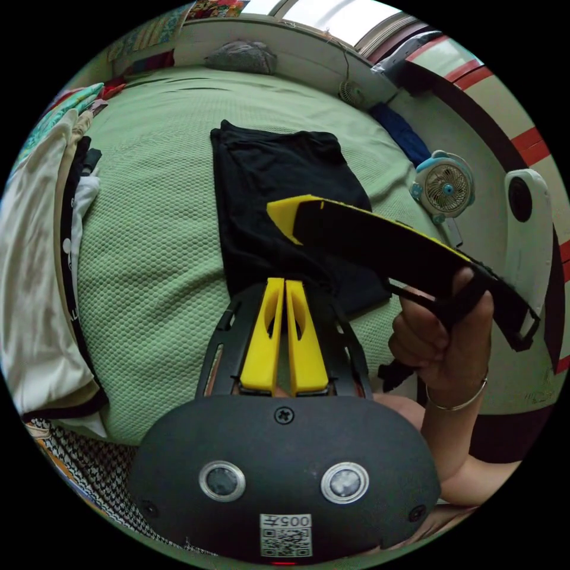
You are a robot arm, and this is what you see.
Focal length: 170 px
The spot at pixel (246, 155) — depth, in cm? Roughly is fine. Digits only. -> 20
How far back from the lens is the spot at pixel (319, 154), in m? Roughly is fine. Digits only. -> 0.25
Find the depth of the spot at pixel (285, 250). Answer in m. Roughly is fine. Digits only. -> 0.19
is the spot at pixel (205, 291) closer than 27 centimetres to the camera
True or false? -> True
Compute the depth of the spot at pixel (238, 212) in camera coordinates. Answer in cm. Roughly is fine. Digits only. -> 19
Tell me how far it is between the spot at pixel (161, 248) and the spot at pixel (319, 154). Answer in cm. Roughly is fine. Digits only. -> 31
